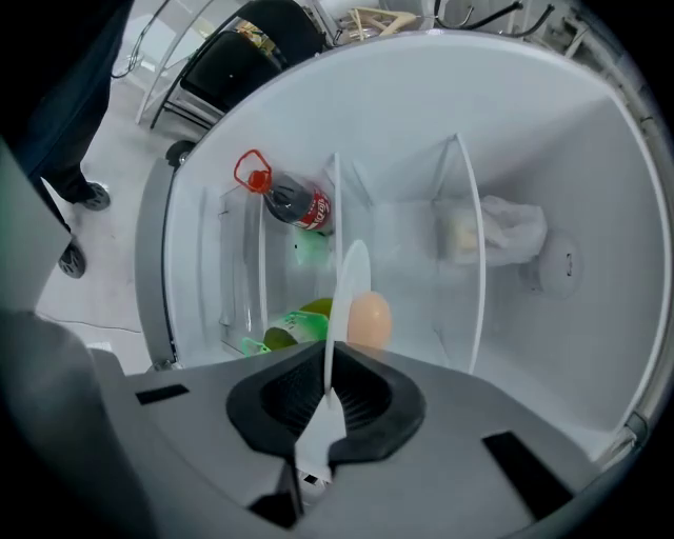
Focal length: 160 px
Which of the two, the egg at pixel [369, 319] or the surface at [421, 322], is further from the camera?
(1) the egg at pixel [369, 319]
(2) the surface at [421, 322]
2
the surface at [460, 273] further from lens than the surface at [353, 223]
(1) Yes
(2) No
2
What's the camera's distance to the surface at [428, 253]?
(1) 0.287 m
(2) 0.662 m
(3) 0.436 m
3
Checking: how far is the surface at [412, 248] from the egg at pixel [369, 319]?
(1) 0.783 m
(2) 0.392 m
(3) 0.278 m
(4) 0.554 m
2
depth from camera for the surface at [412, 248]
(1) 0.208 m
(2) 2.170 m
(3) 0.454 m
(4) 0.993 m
3
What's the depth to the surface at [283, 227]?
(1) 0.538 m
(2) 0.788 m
1
